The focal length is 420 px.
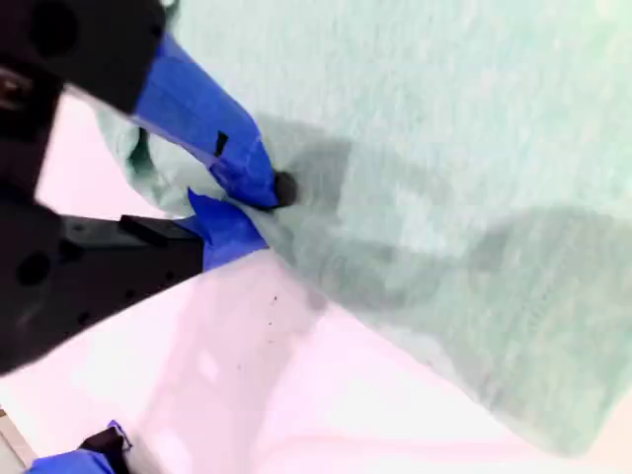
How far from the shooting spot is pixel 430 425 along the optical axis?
11.6 cm

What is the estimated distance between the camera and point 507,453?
10.5 cm

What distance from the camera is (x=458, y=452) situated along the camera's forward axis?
4.39 inches

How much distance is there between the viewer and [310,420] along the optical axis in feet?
0.455

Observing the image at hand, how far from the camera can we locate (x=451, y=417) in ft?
0.368

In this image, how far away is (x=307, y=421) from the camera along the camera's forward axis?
0.139 metres

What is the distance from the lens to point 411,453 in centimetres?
11.9
